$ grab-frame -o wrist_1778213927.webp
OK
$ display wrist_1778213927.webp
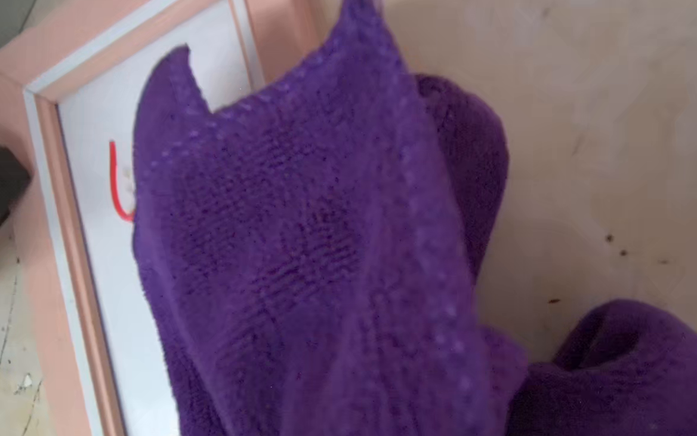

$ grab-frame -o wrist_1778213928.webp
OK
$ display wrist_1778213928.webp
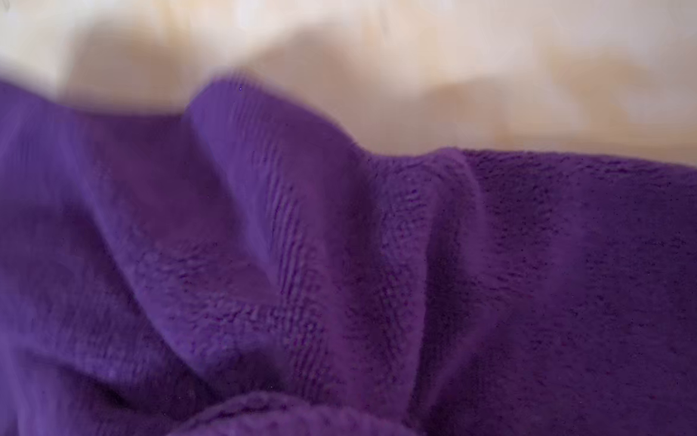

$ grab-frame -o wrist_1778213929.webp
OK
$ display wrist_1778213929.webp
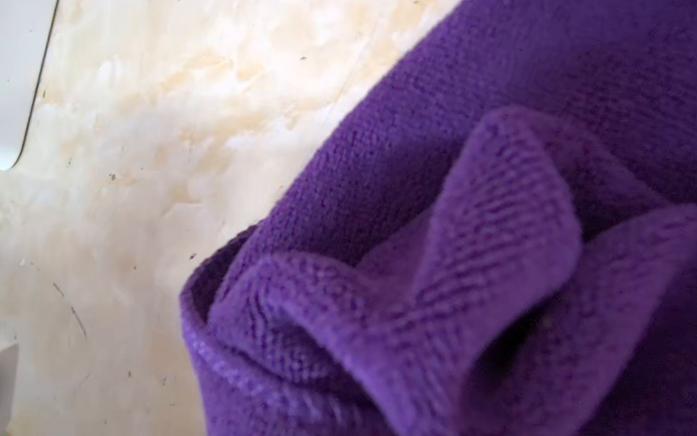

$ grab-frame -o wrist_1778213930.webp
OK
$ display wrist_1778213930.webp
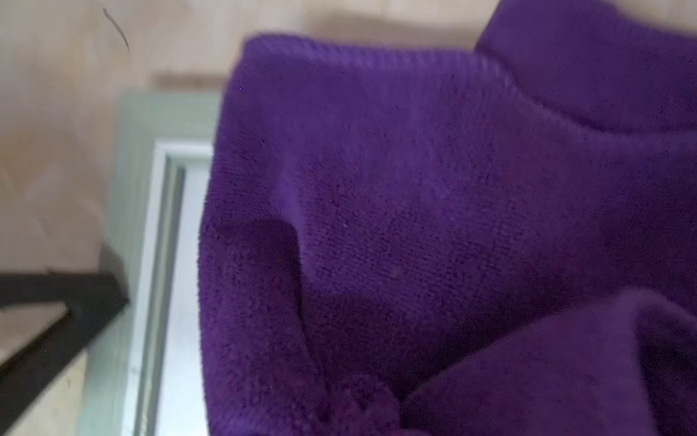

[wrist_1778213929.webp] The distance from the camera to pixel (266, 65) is eighteen centimetres.
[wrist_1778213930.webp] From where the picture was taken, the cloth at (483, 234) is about eleven centimetres away.
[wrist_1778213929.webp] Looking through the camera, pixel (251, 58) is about eighteen centimetres away.
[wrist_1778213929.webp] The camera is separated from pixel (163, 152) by twenty centimetres.
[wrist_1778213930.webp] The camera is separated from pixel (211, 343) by ten centimetres.
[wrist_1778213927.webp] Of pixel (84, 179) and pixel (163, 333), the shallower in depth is pixel (163, 333).
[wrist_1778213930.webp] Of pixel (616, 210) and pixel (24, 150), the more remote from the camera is pixel (24, 150).
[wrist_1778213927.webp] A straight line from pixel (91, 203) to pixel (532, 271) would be eighteen centimetres long.
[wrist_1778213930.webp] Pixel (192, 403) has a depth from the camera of fifteen centimetres.
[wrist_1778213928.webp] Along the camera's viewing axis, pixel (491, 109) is twelve centimetres out.
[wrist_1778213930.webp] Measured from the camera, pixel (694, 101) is twelve centimetres away.
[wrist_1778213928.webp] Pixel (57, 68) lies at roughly seventeen centimetres from the camera.
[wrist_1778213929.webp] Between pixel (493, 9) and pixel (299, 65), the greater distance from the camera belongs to pixel (299, 65).
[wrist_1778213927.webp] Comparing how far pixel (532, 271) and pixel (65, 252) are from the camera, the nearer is pixel (532, 271).
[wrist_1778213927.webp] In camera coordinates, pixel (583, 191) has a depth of twelve centimetres.
